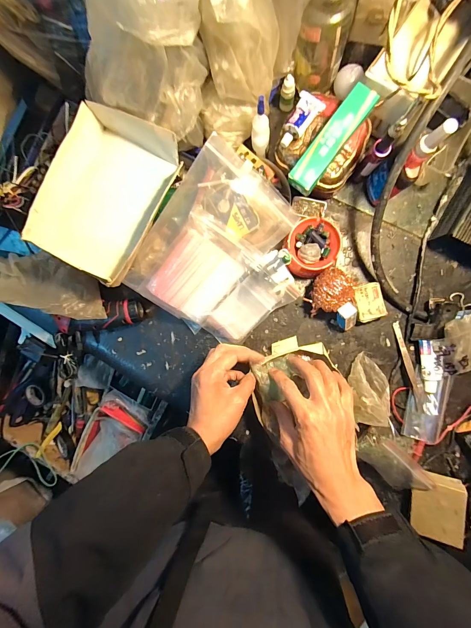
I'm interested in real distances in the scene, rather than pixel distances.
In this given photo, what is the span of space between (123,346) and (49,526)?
27.4cm

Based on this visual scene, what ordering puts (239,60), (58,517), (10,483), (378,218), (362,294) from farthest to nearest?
(10,483) → (362,294) → (378,218) → (239,60) → (58,517)

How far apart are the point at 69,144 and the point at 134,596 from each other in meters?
0.588

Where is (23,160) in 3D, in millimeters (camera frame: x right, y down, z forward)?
(-326, -235, 448)

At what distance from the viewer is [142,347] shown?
507 millimetres

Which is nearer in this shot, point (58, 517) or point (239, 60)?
point (58, 517)

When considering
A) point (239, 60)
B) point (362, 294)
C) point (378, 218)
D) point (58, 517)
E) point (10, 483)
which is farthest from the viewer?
point (10, 483)

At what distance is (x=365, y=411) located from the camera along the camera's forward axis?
424mm

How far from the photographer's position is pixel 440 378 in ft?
1.457

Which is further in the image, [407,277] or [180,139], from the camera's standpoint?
[407,277]

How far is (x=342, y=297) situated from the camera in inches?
16.61

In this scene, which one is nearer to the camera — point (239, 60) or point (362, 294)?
point (239, 60)

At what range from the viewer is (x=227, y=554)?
403mm

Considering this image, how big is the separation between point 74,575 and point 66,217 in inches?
15.39

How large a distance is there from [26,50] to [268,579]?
30.65 inches

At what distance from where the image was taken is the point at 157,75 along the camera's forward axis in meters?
0.311

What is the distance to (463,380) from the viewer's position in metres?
0.459

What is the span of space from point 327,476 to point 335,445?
0.035 metres

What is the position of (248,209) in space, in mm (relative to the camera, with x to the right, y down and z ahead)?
(20, -153, 426)

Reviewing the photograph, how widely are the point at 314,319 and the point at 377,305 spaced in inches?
3.77

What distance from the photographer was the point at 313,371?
383 millimetres

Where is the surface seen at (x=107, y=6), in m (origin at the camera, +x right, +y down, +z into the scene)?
(-0.109, -0.261, 0.248)

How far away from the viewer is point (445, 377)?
452mm
